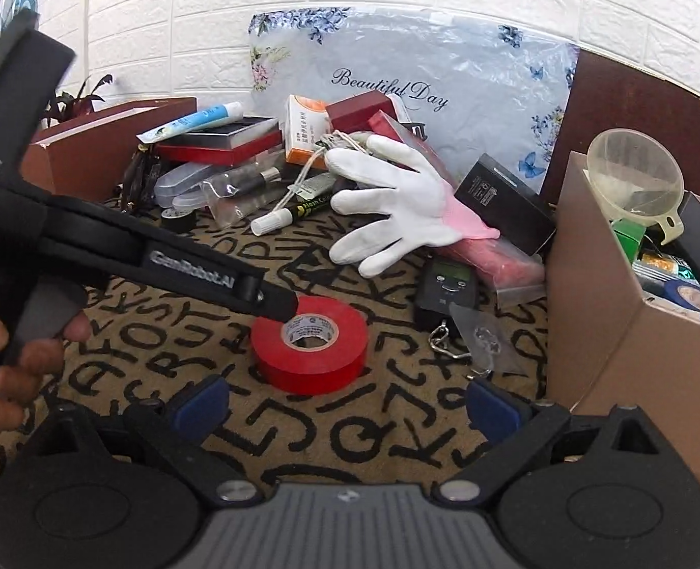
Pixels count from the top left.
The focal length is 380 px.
Question: Camera distance of the spot at pixel <457, 534>, in millimetres?
Answer: 45 mm

Question: Guess how far the spot at pixel <157, 271> is from the lens. [millimetres]
Answer: 117 mm

Question: the depth at the spot at pixel <553, 158>, in millimetres?
Answer: 434 mm

Question: I'm trying to tell which is farther from the camera, the spot at pixel <359, 401> or the glove @ <394, 202>.
Answer: the glove @ <394, 202>

Question: How far is the spot at pixel <66, 137> from where the picture was taken, in millimetres?
Answer: 337 mm

